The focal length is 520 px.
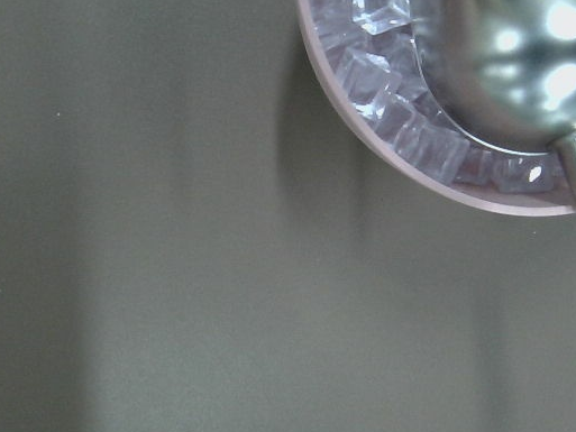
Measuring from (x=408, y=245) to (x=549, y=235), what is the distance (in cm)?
8.9

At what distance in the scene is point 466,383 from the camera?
1.032 feet

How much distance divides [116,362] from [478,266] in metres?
0.215

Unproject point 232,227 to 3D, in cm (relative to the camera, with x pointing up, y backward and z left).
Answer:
(-0.6, -28.7, 3.1)

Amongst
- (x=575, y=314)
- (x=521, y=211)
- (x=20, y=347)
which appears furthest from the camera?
(x=575, y=314)

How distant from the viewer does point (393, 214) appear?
0.987ft

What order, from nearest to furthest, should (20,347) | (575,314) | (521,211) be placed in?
(521,211), (20,347), (575,314)

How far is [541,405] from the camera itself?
323 millimetres

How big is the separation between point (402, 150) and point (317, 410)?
16.2cm

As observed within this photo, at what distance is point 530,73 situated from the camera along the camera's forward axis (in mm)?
203

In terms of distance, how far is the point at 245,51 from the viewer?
0.282m

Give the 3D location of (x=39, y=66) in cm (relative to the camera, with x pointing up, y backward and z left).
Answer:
(7.7, -26.7, 12.8)

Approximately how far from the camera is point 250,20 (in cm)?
28.2

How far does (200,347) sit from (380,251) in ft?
0.379

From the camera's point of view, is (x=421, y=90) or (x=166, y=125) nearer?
(x=421, y=90)

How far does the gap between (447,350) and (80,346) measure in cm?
21.0

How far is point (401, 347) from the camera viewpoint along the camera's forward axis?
12.07 inches

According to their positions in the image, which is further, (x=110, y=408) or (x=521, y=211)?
(x=110, y=408)

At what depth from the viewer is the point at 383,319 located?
0.997 ft

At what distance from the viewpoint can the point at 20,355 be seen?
0.896 ft

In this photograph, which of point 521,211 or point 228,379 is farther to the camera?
point 228,379

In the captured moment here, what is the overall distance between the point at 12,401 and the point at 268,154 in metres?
0.192

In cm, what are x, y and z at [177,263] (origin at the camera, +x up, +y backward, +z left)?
(-2.6, -28.3, 6.0)
